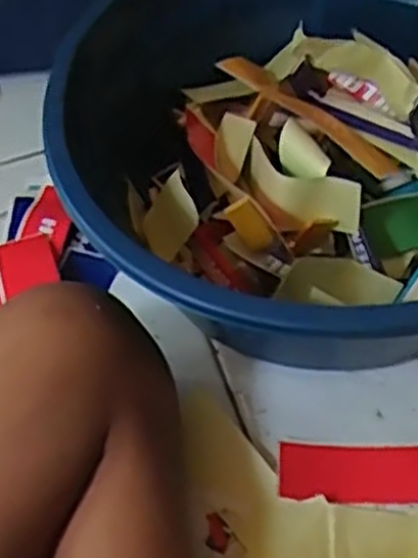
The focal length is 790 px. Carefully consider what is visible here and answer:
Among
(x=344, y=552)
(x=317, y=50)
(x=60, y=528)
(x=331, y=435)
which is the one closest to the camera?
(x=60, y=528)

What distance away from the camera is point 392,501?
474 mm

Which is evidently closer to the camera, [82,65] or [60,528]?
[60,528]

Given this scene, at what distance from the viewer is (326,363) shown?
0.529 m

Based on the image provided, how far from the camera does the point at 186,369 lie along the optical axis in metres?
0.542

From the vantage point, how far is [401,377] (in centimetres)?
52.1

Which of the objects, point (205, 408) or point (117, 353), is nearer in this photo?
point (117, 353)

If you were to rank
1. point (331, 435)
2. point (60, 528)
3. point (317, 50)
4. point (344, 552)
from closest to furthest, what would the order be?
point (60, 528), point (344, 552), point (331, 435), point (317, 50)

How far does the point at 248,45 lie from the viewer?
2.100 feet

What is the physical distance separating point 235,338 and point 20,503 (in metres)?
0.195

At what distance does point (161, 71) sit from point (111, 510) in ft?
1.116

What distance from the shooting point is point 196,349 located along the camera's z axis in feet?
1.802

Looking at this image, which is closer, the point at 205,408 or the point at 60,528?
the point at 60,528

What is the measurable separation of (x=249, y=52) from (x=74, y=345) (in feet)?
1.066

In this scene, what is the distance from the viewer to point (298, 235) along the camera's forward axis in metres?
0.534

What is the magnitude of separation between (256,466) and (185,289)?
0.138 m

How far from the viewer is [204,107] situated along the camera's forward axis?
0.595 m

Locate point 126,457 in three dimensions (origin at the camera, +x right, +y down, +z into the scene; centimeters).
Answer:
(-4.4, 9.6, 42.6)

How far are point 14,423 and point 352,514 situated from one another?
207 millimetres

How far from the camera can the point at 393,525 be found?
463 mm

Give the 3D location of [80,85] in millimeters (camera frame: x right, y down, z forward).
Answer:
(-91, -138, 573)

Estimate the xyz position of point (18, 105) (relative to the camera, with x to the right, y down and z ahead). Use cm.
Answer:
(-16.6, -15.2, 70.8)

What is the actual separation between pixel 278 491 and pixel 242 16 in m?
0.368
